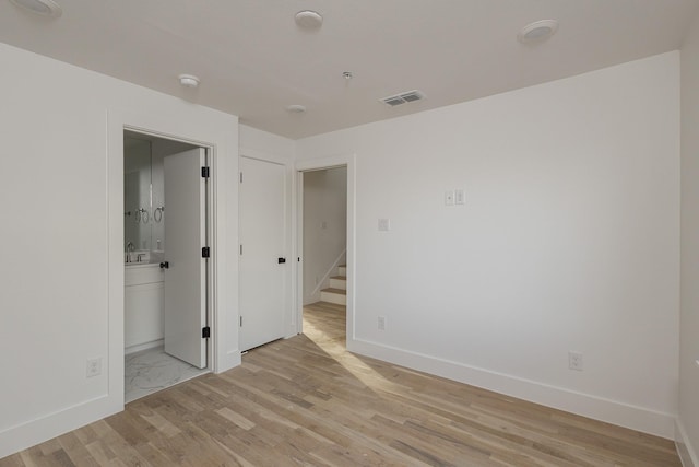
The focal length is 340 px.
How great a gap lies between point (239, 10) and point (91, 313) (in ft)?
7.08

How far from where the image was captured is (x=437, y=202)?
308 cm

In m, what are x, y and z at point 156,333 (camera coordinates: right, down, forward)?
(-2.18, 1.12, 3.86)

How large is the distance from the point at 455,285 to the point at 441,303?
0.71 feet

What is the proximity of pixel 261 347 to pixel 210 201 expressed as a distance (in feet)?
5.62

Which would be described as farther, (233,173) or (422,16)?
(233,173)

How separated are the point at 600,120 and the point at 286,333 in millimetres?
3622

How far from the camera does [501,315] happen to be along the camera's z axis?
275cm

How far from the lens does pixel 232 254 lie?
10.6 feet

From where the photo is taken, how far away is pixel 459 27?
1819 millimetres

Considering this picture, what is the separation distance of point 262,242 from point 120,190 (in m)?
1.57

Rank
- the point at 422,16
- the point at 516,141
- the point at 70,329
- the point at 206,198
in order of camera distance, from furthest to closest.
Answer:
the point at 206,198 → the point at 516,141 → the point at 70,329 → the point at 422,16

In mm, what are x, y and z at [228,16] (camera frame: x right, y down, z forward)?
(-610, -1093, 1727)

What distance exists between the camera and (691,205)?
1.84 metres

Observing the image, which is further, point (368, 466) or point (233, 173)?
point (233, 173)

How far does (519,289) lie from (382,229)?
1.34 metres

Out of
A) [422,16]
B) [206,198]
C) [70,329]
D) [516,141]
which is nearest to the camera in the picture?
[422,16]

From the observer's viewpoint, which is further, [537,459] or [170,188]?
[170,188]

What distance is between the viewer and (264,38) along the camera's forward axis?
6.30 feet

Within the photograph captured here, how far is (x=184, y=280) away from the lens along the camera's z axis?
3.32 metres

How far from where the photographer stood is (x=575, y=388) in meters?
2.44

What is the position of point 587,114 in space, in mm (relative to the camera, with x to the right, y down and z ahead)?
(1653, -828, 2377)

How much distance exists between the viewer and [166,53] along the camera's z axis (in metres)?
2.08
